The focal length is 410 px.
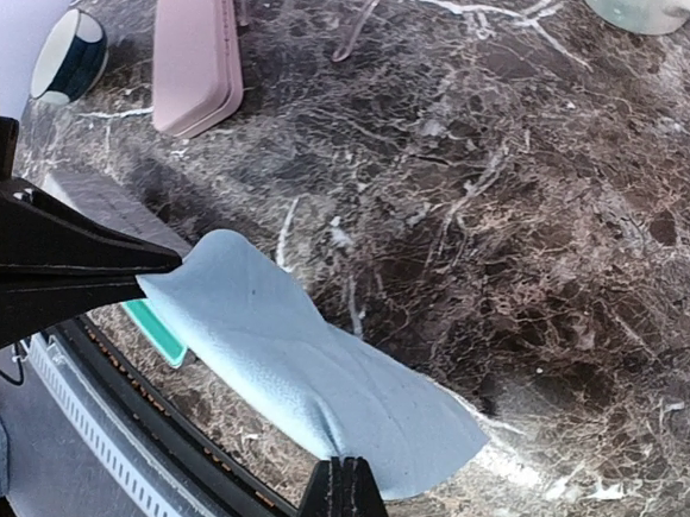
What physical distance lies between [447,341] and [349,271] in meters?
0.067

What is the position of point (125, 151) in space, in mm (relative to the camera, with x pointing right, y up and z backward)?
(-205, 101, -336)

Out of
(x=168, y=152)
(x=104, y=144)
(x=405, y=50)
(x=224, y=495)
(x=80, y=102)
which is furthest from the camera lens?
(x=80, y=102)

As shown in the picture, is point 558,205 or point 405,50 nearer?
point 558,205

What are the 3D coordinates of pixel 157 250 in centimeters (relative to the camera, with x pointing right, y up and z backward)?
(-6.6, 0.3, -13.4)

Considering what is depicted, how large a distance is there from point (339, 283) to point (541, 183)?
0.122 meters

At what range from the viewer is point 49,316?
0.101 meters

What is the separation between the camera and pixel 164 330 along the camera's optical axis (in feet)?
0.880

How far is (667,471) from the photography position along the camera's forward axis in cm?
14.2

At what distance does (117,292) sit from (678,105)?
270 millimetres

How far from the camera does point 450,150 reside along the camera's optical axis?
20.9 cm

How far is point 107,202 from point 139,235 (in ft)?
0.159

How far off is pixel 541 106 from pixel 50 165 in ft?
1.743

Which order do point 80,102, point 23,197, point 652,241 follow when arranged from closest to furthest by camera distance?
point 23,197 < point 652,241 < point 80,102

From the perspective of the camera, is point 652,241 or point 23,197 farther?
point 652,241

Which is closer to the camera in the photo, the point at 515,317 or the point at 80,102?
the point at 515,317

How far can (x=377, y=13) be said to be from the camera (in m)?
0.235

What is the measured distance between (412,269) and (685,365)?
0.154m

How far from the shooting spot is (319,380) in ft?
0.367

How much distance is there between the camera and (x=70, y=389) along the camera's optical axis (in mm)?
348

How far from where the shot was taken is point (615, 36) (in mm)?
171

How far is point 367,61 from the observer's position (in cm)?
23.6

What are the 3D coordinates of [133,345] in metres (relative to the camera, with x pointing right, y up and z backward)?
(-0.177, -0.072, -0.306)
